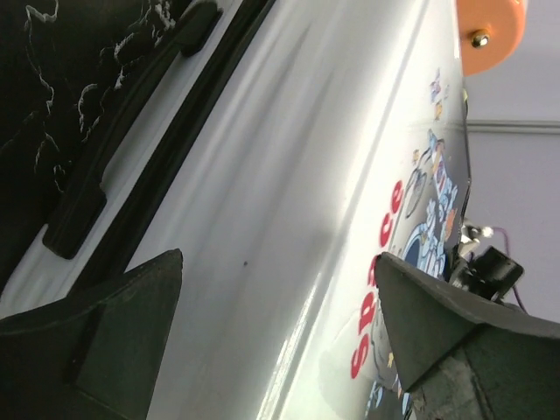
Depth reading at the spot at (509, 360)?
6.2cm
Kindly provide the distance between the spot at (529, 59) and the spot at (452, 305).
87.6cm
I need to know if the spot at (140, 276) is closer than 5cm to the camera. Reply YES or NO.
NO
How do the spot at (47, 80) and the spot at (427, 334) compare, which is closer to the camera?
The spot at (427, 334)
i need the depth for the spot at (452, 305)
8.4cm
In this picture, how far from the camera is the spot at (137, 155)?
22.9cm
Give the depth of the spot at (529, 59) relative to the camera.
72.1cm
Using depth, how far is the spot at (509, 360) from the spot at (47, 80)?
31.2cm
